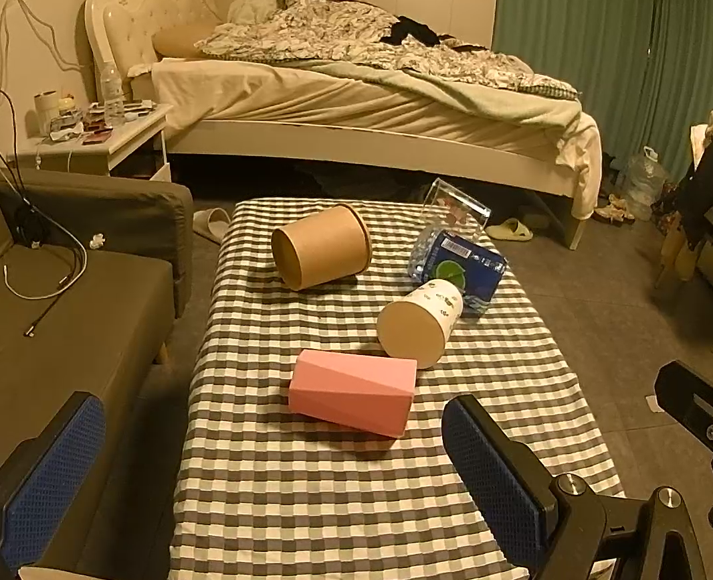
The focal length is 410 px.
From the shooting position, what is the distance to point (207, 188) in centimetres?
167.6

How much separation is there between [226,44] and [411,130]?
0.805 metres

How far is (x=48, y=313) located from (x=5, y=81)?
79.2 centimetres

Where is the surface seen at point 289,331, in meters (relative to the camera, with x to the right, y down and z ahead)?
(-0.067, 0.042, 0.411)

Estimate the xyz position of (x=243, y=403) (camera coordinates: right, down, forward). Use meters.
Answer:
(-0.095, 0.099, 0.337)

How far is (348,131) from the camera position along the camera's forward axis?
142.2 cm

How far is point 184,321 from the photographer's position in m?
1.066

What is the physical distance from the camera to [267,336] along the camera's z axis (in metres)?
0.402

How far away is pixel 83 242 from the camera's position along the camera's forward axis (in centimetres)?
79.2

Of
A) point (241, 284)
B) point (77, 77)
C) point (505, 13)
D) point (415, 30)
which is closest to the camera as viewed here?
point (241, 284)

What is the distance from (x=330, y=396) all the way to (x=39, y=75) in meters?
1.381

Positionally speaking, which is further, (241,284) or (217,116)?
(217,116)

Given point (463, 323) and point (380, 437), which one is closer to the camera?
point (380, 437)

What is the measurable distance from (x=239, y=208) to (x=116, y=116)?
29.96 inches

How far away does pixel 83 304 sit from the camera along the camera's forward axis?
0.655 metres

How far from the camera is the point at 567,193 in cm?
159.7

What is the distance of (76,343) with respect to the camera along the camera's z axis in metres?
0.585

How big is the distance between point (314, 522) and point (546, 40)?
3.427 m

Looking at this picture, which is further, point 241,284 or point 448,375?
point 241,284

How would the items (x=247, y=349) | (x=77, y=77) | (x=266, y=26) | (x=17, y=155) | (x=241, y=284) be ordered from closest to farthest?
(x=247, y=349) → (x=241, y=284) → (x=17, y=155) → (x=77, y=77) → (x=266, y=26)

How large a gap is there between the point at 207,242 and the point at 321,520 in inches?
50.44

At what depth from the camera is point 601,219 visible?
2141mm

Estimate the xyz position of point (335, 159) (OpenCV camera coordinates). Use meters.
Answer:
(-0.068, -0.486, 1.486)
